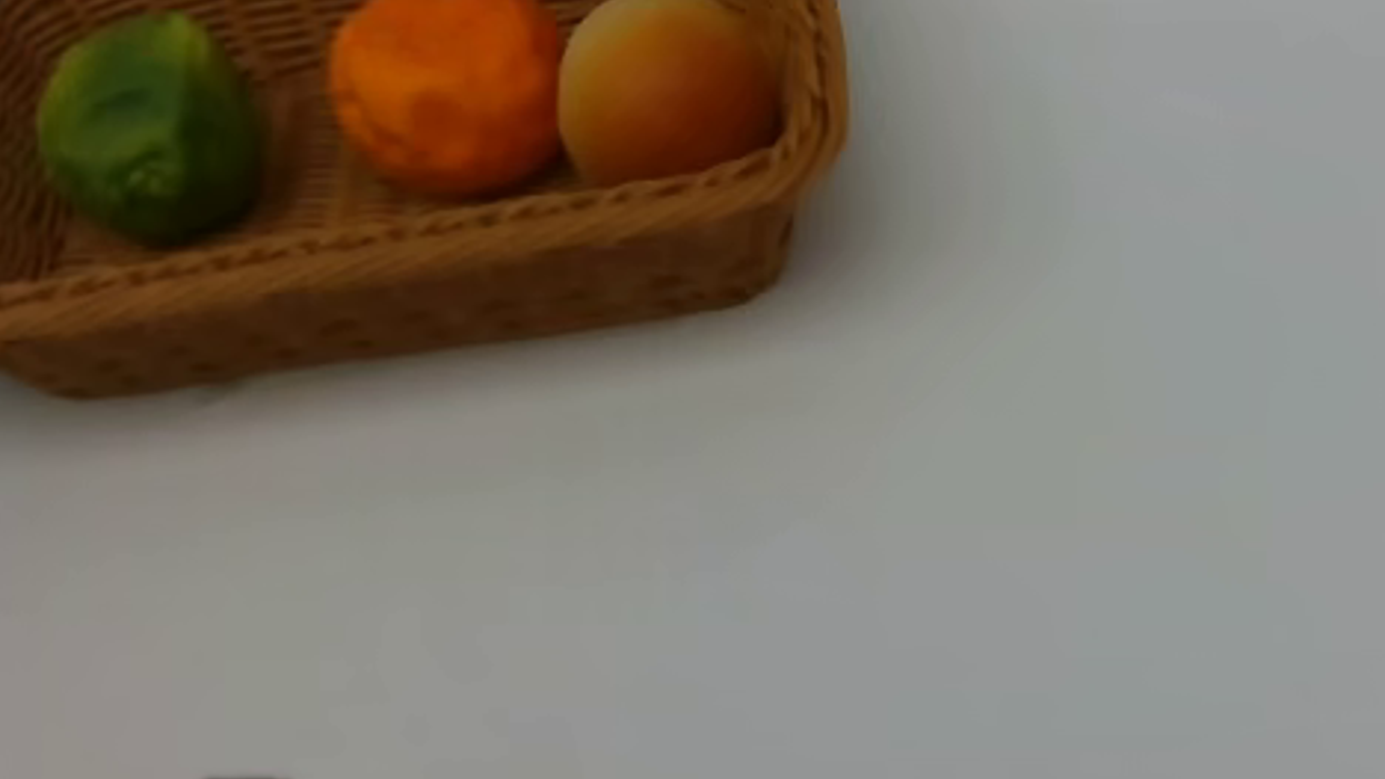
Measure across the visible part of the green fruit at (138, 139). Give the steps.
True size ≈ 6.5 cm
Edge pixels: (52, 183), (245, 86)
Size in pixels = √((245 - 52)² + (183 - 86)²) = 216 px
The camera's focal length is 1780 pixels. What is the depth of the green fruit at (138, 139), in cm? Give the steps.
Depth = focal length × true size / size in pixels = 1780 × 6.5 / 216 = 53.6 cm
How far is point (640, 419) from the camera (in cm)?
53.0
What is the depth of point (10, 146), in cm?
59.8
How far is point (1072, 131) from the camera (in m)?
0.598
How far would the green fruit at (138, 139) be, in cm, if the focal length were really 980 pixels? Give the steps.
Depth = focal length × true size / size in pixels = 980 × 6.5 / 216 = 29.5 cm
